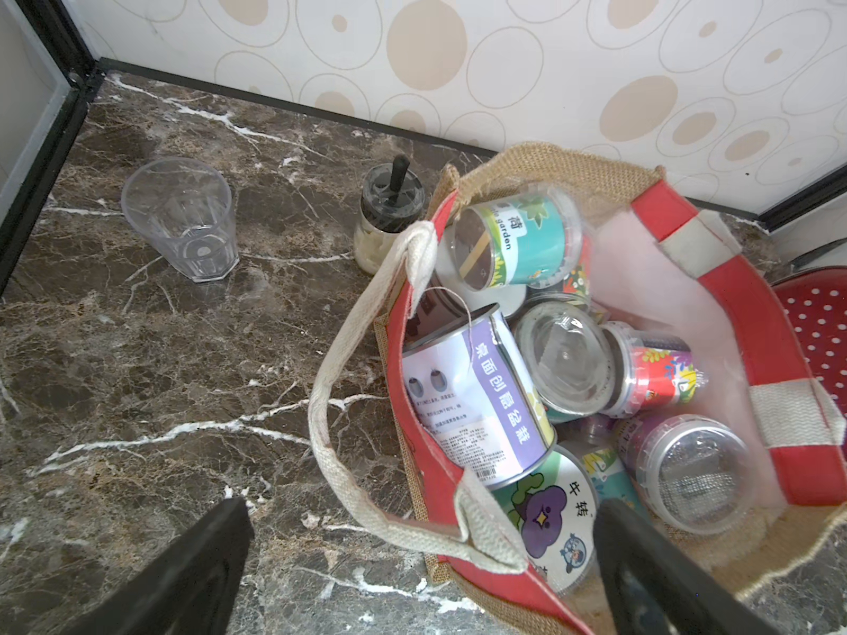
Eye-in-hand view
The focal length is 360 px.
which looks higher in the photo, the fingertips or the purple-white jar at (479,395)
In the photo, the purple-white jar at (479,395) appears higher than the fingertips.
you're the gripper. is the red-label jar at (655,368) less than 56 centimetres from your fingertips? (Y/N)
Y.
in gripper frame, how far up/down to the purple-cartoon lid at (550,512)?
For the arm to point straight at the purple-cartoon lid at (550,512), its up/down shift in the gripper frame is 10.7 centimetres down.
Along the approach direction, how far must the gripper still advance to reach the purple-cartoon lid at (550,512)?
Around 7.9 centimetres forward.
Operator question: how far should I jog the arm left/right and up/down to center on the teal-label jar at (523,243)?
Correction is 6.4 centimetres to the right and 2.6 centimetres up.
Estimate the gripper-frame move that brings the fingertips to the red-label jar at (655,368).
The hand-frame displacement from the fingertips to the red-label jar at (655,368) is 16.7 centimetres to the right, 5.7 centimetres down and 14.9 centimetres forward.
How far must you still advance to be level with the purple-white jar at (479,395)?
8.8 centimetres ahead.
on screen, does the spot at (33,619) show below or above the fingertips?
In the 2D image, the spot at (33,619) is below the fingertips.
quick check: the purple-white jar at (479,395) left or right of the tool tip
Going by the photo, right.
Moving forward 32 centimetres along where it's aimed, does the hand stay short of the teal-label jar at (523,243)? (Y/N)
N.
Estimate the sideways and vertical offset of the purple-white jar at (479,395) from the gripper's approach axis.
The alignment correction needed for the purple-white jar at (479,395) in the gripper's own frame is 3.0 centimetres to the right and 3.2 centimetres down.
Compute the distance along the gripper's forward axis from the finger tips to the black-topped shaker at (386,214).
Roughly 28.1 centimetres ahead of the tips.
